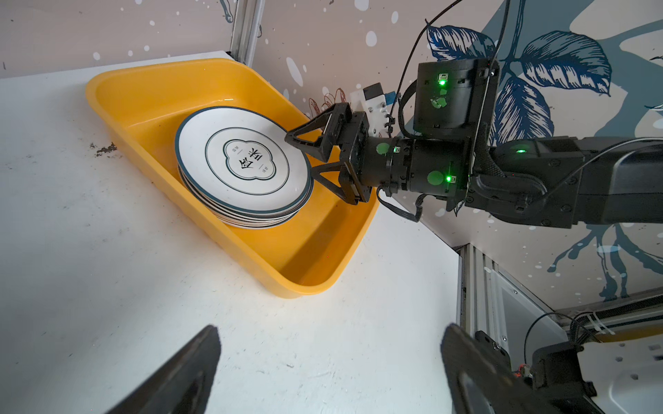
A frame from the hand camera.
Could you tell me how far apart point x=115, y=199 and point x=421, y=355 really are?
17.6 in
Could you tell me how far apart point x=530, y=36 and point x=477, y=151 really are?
11.4 in
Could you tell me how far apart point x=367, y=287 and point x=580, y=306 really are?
22.4 in
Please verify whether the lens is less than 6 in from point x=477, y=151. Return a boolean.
false
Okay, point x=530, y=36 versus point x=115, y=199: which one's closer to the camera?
point x=115, y=199
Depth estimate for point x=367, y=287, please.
14.5 in
